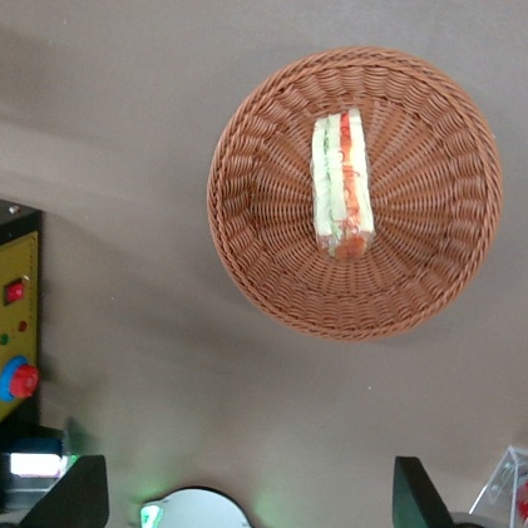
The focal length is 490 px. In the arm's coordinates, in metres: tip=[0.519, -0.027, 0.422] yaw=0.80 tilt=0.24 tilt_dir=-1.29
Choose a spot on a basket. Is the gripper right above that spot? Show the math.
Basket: pixel (433, 157)
Spot straight below the gripper: (321, 218)
Error right in the picture ≈ 0.116 m
Error up in the picture ≈ 0.068 m
Picture right, in the arm's axes = (cos(yaw), sin(yaw)) = (cos(0.80), sin(0.80)) = (0.697, 0.717)
Picture up, in the arm's axes = (-sin(yaw), cos(yaw)) = (-0.717, 0.697)
Move = error right × picture right + error up × picture up = 0.116 × (0.697, 0.717) + 0.068 × (-0.717, 0.697) = (0.032, 0.131) m
Goal = tip + move = (0.519, -0.027) + (0.032, 0.131) = (0.551, 0.104) m
Distance to move = √(0.032² + 0.131²) = 0.135 m
Lined up (within 0.02 m)? 0.135 ≥ 0.02, so no
